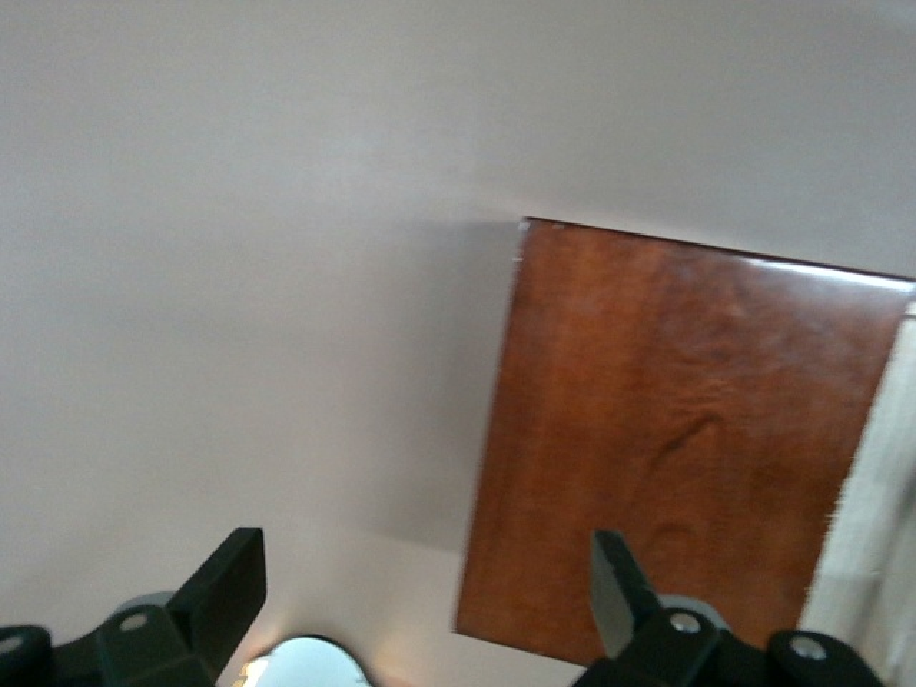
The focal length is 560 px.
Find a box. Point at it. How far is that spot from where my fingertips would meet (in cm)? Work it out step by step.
Where the fingertips would meet: pixel (427, 559), depth: about 16.4 cm
Box: pixel (673, 442), depth: about 40.2 cm
Forward = object depth - fingertip depth = 40.2 - 16.4 = 23.8 cm
Right of the fingertips: about 16.4 cm
Down from the fingertips: about 0.6 cm
Total distance = sqrt(forward^2 + right^2 + down^2) = sqrt(23.8^2 + 16.4^2 + 0.6^2) = 28.9 cm
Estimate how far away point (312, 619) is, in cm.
74.4
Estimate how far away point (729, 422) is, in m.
0.39
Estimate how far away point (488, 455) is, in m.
0.43
